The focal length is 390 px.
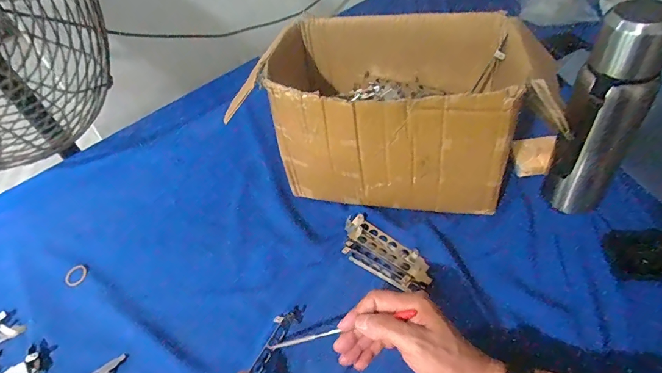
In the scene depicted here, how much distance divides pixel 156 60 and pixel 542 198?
0.885 metres

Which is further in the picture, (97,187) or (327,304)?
(97,187)

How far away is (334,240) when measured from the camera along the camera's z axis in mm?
531

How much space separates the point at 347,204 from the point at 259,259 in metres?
0.145

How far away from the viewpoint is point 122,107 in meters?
1.020

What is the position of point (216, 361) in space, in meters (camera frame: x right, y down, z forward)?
(-0.132, 0.200, 0.449)

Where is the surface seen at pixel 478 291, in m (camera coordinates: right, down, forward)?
(0.171, 0.122, 0.452)

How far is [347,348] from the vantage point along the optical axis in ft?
1.263

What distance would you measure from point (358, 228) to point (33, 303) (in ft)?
1.500

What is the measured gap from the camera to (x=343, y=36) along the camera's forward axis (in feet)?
1.926

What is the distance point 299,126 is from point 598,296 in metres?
0.390

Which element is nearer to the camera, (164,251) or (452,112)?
(452,112)

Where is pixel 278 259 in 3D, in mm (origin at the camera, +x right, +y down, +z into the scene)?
(-72, 100, 536)

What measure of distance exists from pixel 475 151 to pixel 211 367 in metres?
0.389

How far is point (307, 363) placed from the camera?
0.419 metres

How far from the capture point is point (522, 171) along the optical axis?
556 millimetres

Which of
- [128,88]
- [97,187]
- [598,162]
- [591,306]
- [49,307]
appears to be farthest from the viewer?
[128,88]

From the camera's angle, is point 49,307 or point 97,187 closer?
point 49,307

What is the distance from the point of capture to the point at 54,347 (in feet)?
1.604

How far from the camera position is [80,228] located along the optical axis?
0.623 m

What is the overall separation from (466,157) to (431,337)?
0.217 metres

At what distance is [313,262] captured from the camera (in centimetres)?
52.0

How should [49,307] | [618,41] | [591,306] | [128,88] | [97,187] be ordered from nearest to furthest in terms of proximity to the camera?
[618,41] < [591,306] < [49,307] < [97,187] < [128,88]
